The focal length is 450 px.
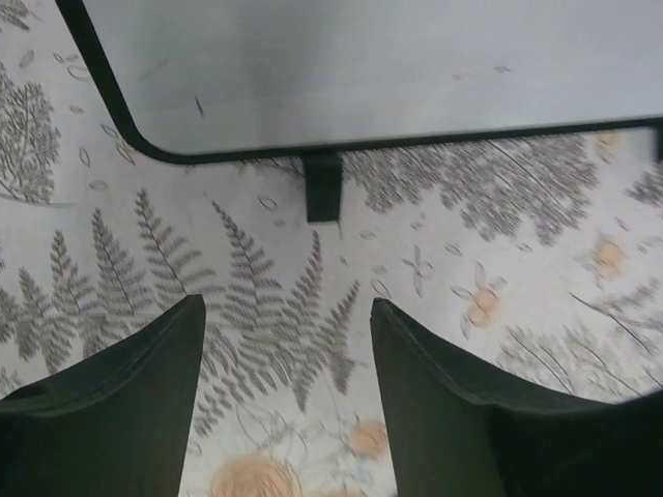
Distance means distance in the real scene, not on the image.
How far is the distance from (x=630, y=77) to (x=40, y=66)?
0.207 meters

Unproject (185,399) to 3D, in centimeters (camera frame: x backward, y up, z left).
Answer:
(-11.9, -4.2, 4.0)

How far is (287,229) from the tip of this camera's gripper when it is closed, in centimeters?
4.5

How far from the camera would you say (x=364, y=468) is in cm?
20.1

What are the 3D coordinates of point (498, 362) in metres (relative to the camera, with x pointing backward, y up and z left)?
(-0.207, -0.052, -0.075)

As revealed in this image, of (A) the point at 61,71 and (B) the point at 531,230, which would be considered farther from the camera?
(B) the point at 531,230

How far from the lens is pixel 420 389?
0.095 metres

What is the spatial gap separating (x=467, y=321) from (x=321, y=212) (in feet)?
0.275

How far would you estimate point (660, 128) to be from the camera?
206 mm

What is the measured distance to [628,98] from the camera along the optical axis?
0.160 m

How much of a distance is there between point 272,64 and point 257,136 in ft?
0.096

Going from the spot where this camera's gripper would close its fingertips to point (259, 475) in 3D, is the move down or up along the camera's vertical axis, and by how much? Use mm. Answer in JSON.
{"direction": "down", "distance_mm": 80}

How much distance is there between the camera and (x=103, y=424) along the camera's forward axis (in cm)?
6.6

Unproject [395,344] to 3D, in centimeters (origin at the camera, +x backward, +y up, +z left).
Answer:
(-11.7, -2.5, -1.6)

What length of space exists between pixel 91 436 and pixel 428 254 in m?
0.155

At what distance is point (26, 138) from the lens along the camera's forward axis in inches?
6.39

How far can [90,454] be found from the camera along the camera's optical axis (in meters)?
0.062

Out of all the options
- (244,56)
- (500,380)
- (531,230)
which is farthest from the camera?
(531,230)

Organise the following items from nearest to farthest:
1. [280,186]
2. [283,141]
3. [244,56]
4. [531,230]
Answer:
1. [244,56]
2. [283,141]
3. [280,186]
4. [531,230]

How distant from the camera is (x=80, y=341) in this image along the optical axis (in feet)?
0.569

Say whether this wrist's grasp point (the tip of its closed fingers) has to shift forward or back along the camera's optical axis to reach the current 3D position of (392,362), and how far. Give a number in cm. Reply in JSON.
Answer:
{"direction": "back", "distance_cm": 2.9}

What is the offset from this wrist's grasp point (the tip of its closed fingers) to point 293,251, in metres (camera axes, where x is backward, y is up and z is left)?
(-0.037, 0.019, 0.002)

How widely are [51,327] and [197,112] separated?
0.110m

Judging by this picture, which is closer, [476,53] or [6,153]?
[476,53]

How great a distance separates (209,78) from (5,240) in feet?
0.368

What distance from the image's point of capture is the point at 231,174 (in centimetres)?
17.7

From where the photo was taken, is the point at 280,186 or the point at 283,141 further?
the point at 280,186
